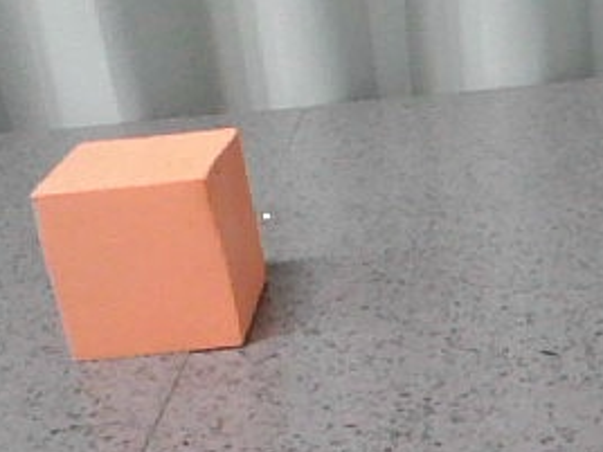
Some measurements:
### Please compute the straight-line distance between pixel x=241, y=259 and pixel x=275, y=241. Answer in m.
0.078 m

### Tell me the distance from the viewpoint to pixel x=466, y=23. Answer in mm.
676 mm

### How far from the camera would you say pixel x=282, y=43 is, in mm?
687 mm

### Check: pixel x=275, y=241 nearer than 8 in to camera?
no

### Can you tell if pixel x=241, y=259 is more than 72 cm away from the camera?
no

